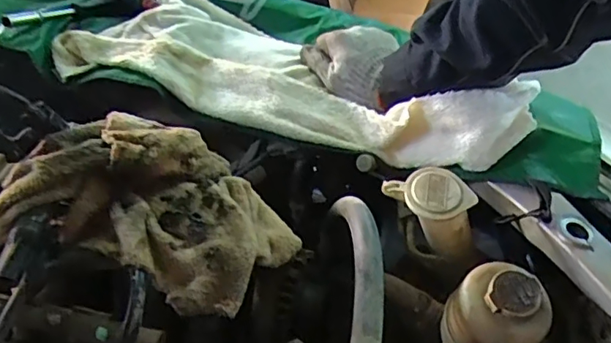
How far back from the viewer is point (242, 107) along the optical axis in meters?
0.638

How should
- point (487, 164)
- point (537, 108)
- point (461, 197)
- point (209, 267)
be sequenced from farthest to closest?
point (537, 108), point (487, 164), point (461, 197), point (209, 267)

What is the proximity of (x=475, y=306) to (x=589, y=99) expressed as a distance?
173.9cm

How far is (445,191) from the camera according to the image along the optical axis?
0.521 m

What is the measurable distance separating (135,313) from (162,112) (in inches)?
12.68

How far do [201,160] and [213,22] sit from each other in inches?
12.99

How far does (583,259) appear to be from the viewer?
0.488 meters

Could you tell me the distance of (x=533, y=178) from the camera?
54.8cm

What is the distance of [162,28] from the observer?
0.717 meters

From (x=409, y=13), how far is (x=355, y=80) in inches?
57.93

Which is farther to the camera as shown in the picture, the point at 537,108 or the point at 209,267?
the point at 537,108

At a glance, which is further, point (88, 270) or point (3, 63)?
point (3, 63)

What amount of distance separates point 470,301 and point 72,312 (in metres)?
0.316

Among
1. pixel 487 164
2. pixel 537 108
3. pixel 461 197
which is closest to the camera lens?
pixel 461 197

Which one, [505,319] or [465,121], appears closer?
[505,319]

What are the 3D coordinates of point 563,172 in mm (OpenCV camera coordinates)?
(261, 1, 550)

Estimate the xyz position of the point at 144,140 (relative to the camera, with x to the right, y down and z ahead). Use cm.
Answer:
(-13.2, -2.5, 46.1)

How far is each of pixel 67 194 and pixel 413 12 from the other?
178.4 cm

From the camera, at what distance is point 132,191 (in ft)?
1.510

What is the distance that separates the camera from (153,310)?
1.423 feet

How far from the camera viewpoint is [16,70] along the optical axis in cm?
66.7

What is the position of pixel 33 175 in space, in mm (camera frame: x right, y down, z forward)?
(-199, 3, 413)

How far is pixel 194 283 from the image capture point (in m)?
0.419
